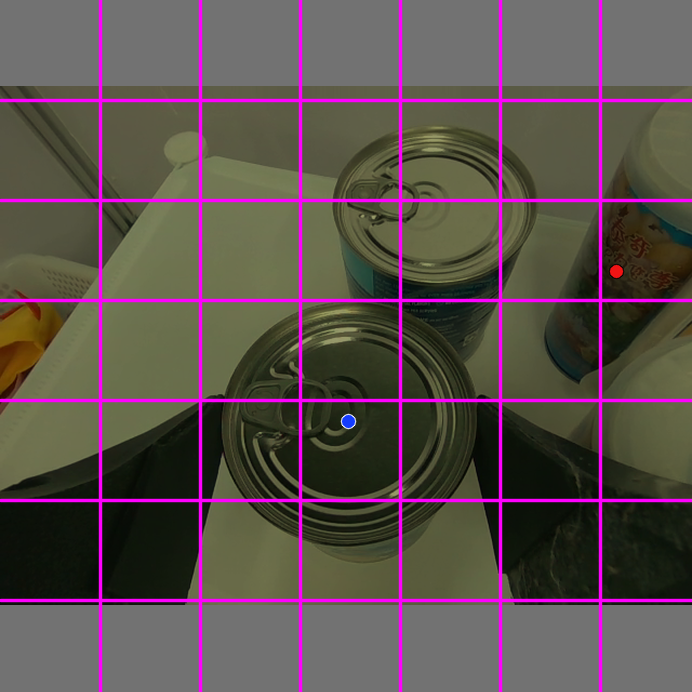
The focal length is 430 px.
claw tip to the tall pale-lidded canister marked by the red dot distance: 12.2 cm
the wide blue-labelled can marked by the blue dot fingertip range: 1.0 cm
